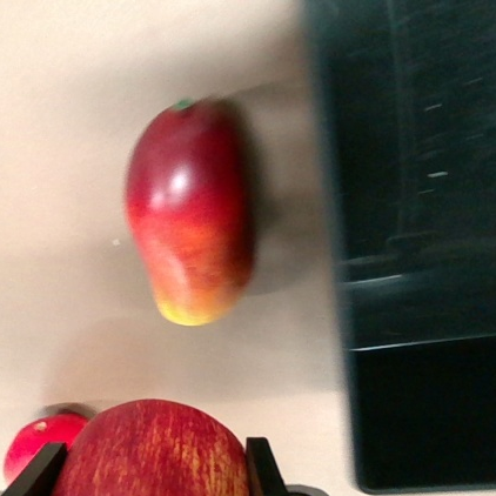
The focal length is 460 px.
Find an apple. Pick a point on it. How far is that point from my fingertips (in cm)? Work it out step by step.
Where the fingertips would meet: pixel (156, 459), depth: about 16.4 cm
Apple: pixel (151, 488), depth: about 12.2 cm
Forward = object depth - fingertip depth = 12.2 - 16.4 = -4.2 cm
Right of the fingertips: about 0.1 cm
Down from the fingertips: about -0.8 cm
Straight-line distance = sqrt(forward^2 + right^2 + down^2) = sqrt((-4.2)^2 + 0.1^2 + (-0.8)^2) = 4.3 cm
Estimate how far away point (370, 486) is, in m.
0.23
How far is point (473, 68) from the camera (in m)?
0.21
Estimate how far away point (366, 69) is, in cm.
21.6
